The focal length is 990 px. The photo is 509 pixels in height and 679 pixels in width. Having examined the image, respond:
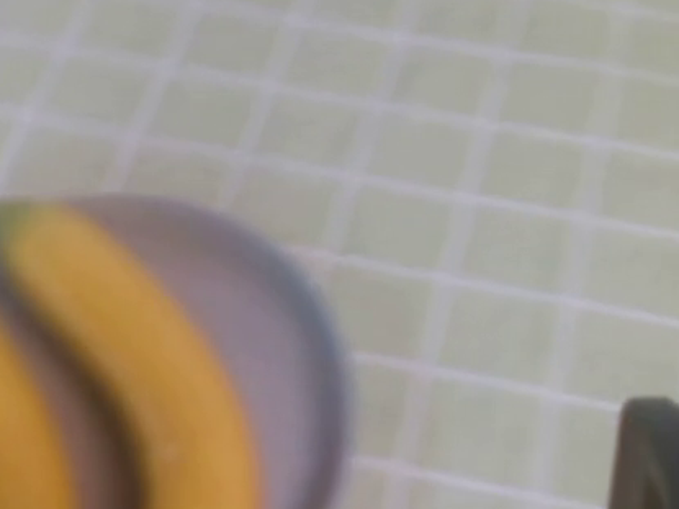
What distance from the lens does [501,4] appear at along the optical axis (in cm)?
48.3

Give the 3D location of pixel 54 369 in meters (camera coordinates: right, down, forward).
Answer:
(-0.105, 0.042, 0.364)

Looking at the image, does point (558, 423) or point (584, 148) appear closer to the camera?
point (558, 423)

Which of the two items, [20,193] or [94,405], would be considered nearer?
[94,405]

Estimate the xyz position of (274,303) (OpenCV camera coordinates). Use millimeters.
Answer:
(-25, 19, 383)

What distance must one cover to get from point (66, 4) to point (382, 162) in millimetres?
177

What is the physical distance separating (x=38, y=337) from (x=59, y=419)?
0.114ft

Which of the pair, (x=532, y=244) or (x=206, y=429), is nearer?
(x=206, y=429)

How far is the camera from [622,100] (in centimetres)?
45.2

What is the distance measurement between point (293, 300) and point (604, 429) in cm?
12.4

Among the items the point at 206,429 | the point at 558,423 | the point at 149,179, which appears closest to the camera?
the point at 206,429

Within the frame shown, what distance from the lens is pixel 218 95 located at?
450mm

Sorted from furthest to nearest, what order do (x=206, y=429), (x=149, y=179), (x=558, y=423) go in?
(x=149, y=179)
(x=558, y=423)
(x=206, y=429)

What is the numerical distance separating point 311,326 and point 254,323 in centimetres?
2.4

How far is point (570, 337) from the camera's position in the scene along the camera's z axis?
15.16 inches

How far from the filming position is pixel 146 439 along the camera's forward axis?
12.45 inches

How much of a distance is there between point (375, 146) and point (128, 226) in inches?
4.48

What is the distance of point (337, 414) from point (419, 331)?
5.3cm

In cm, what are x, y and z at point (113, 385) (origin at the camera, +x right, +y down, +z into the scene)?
(-7.6, 4.4, 33.0)

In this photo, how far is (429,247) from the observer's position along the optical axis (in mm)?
406

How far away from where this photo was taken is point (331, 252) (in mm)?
404

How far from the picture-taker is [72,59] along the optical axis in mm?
461

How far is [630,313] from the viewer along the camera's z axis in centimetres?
39.2
